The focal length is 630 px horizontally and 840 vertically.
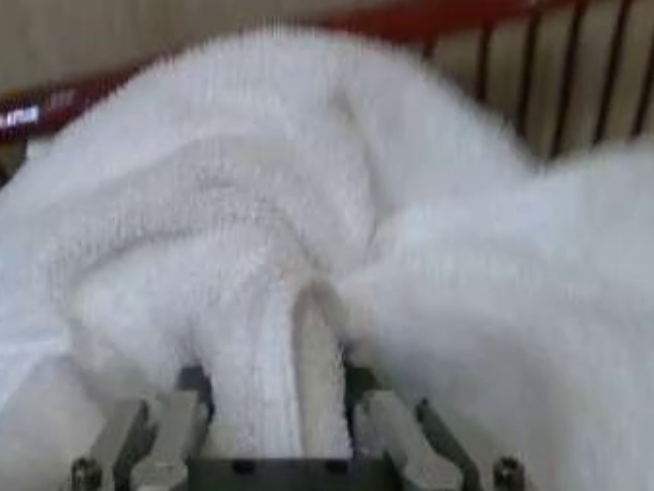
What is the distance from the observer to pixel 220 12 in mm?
259

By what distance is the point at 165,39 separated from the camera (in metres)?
0.261

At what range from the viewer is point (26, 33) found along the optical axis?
0.815 ft

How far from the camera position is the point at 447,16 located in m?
0.231

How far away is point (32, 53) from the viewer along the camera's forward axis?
25.4cm

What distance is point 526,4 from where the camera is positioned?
0.231m

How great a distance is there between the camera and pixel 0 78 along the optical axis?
0.258 metres
